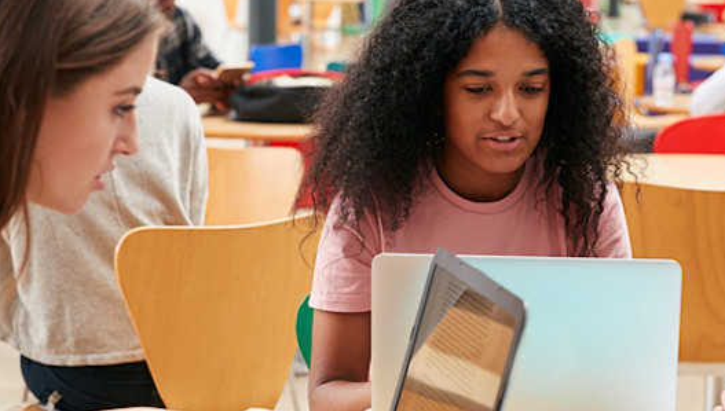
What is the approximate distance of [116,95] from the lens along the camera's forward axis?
1266 mm

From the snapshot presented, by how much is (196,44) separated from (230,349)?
3.06m

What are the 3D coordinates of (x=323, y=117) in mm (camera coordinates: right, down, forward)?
(-62, -143, 2245)

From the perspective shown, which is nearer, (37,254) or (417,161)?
(417,161)

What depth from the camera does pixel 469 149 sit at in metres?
2.05

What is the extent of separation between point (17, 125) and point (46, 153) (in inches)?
2.3

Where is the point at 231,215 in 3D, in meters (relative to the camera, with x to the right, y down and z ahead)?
(-0.33, 0.03, 3.53)

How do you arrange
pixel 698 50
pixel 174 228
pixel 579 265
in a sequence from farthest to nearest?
1. pixel 698 50
2. pixel 174 228
3. pixel 579 265

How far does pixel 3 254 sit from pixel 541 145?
1.14m

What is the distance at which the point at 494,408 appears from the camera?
3.77 feet

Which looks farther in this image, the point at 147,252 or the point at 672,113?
the point at 672,113

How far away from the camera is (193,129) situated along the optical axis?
292cm

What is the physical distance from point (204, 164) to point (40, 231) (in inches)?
17.9

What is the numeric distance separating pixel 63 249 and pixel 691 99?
11.0ft

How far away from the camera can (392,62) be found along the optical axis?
2.13 metres

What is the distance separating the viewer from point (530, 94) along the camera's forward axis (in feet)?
6.71

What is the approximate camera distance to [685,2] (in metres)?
14.4

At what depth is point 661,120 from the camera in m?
5.47

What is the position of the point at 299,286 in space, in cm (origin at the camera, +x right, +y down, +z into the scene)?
(-12, 16, 271)

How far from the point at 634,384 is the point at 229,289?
125 centimetres

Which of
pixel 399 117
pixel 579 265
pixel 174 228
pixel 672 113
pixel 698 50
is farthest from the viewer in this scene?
pixel 698 50

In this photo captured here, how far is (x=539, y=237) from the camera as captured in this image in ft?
6.94

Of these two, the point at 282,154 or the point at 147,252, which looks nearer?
the point at 147,252
